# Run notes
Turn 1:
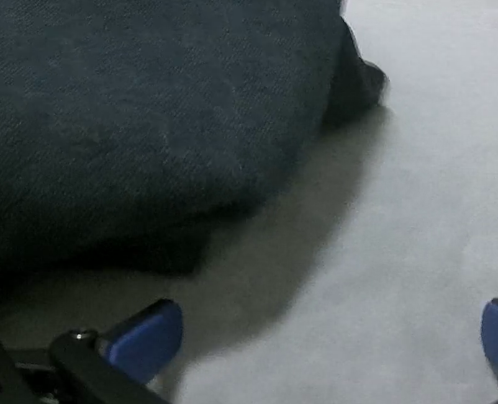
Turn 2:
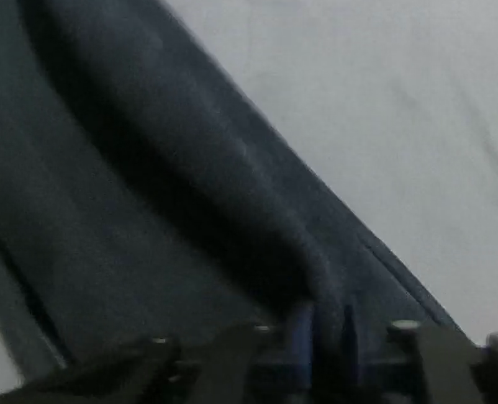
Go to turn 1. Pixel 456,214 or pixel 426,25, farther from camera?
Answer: Pixel 426,25.
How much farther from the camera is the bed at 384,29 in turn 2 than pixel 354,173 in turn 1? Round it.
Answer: 14cm.
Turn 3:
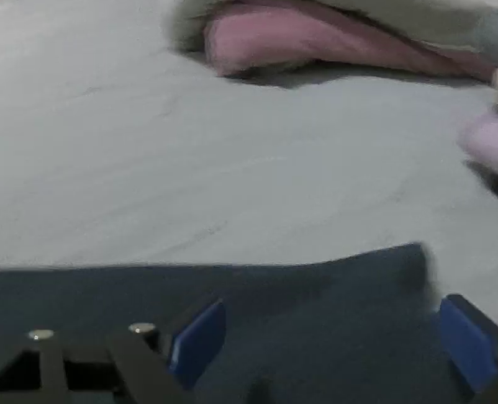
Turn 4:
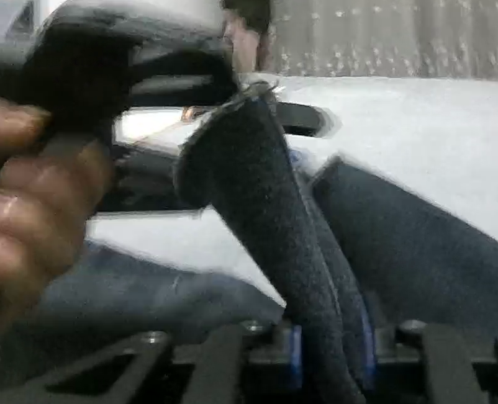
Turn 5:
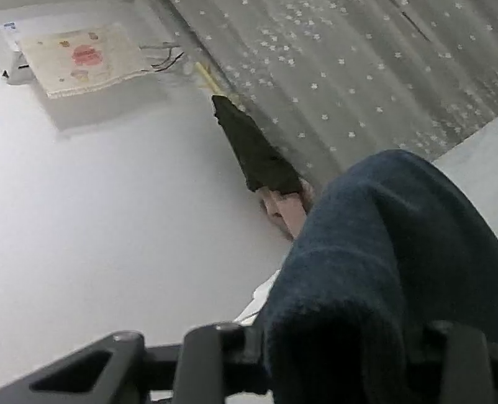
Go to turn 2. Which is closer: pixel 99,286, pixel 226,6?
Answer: Pixel 99,286.
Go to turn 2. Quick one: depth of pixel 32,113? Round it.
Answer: 19cm.
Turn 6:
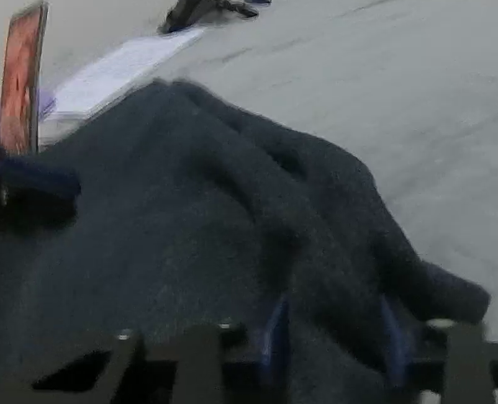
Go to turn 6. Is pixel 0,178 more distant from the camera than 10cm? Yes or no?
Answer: Yes.
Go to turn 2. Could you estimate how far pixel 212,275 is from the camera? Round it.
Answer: 17cm.
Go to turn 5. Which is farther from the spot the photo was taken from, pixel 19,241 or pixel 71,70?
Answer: Pixel 71,70.
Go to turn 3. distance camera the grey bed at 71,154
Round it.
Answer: 40cm.
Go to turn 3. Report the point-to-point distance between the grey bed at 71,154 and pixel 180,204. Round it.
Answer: 14cm.
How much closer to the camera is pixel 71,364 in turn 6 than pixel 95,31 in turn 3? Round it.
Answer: 64cm.
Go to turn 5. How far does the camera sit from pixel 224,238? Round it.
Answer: 251cm.
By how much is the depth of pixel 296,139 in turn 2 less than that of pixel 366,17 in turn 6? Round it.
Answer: 35cm.
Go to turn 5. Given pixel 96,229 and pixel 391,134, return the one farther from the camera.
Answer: Pixel 391,134.
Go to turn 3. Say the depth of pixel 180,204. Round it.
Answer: 33cm.
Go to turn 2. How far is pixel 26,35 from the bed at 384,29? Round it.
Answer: 28cm.
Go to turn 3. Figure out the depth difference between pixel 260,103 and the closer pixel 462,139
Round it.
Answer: 13cm.
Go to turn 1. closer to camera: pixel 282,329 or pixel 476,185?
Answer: Pixel 282,329.
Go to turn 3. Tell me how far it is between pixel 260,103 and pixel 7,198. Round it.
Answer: 25cm.
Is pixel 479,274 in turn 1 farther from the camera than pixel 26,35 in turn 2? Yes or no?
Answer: No.
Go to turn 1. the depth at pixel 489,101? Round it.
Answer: 26cm.
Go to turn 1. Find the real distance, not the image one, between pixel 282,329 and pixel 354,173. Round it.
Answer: 9cm.
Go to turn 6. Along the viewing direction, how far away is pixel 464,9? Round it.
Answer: 54cm.
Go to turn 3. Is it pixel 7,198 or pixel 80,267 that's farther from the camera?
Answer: Pixel 7,198.
